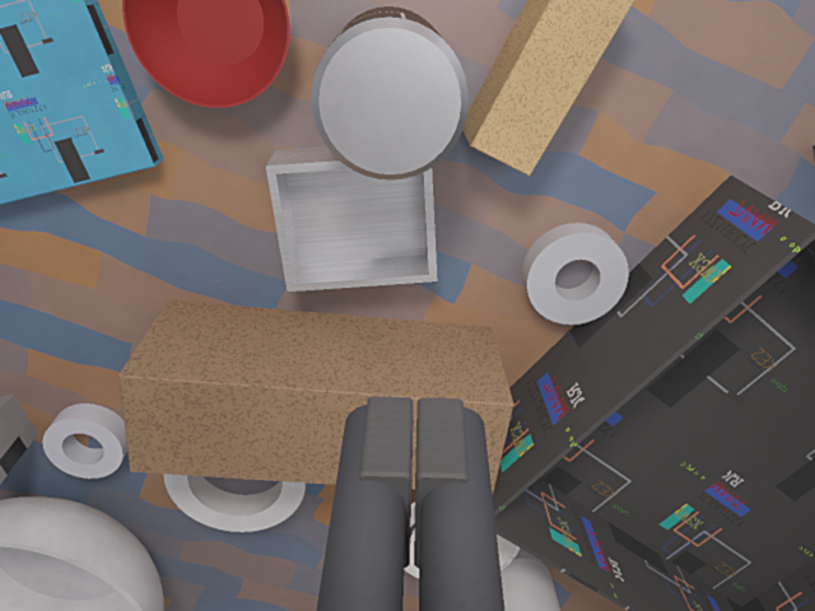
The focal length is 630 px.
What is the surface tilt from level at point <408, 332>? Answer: 90°
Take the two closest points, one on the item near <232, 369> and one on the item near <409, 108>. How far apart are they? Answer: 13.6 cm
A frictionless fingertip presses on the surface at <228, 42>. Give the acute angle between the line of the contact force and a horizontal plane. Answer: 90°
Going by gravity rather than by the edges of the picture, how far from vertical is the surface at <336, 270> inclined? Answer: 0°
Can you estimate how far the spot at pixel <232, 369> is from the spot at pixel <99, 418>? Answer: 17.2 cm
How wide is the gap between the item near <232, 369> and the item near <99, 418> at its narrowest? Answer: 5.7 cm
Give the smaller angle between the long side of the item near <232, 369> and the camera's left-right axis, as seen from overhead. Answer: 6°
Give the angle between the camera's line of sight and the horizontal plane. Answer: 62°
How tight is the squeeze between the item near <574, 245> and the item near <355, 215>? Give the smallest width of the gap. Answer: 6.5 cm
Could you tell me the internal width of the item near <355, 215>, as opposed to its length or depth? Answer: 7.4 cm
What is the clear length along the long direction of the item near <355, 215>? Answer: 8.9 cm
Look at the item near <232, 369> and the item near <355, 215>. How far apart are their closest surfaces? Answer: 3.4 cm
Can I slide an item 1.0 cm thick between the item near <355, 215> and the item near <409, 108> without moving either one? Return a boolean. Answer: false
